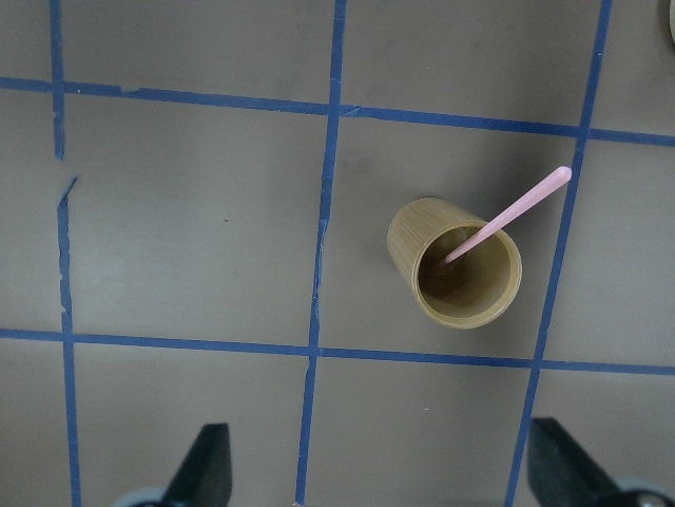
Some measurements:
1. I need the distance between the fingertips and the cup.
27.0 centimeters
